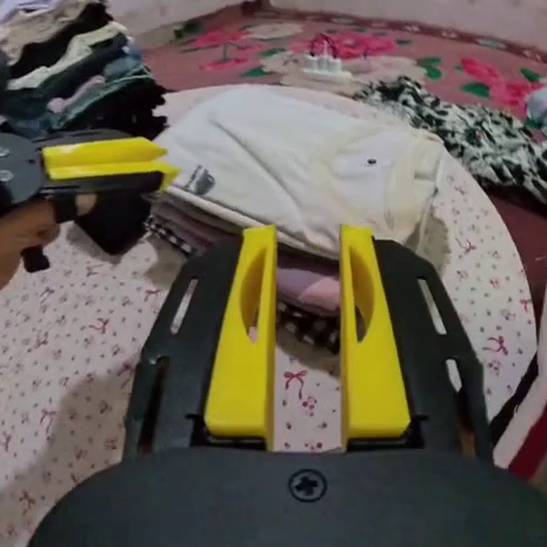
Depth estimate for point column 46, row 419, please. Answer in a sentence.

Point column 46, row 419 has a depth from the camera of 39.7 centimetres.

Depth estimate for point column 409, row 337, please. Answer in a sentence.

Point column 409, row 337 has a depth from the camera of 7.7 centimetres.

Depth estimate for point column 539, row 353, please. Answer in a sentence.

Point column 539, row 353 has a depth from the camera of 32.9 centimetres.

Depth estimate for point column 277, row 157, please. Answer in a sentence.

Point column 277, row 157 has a depth from the camera of 37.3 centimetres.

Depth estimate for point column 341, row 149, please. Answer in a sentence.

Point column 341, row 149 has a depth from the camera of 36.8 centimetres.

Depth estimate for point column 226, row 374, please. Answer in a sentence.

Point column 226, row 374 has a depth from the camera of 7.4 centimetres.

